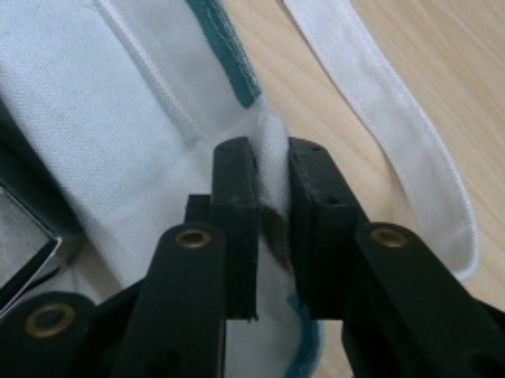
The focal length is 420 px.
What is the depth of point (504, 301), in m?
0.18
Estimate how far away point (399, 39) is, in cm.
20.1
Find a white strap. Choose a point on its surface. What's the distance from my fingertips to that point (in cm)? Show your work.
Where the fingertips would meet: pixel (263, 170), depth ≈ 11.2 cm
White strap: pixel (374, 91), depth ≈ 18.6 cm
Ahead = object depth - fingertip depth = 18.6 - 11.2 = 7.4 cm
Right of the fingertips ≈ 5.5 cm
Down from the fingertips ≈ -3.1 cm
Total distance = sqrt(ahead^2 + right^2 + down^2) = sqrt(7.4^2 + 5.5^2 + (-3.1)^2) = 9.7 cm
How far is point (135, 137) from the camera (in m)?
0.13
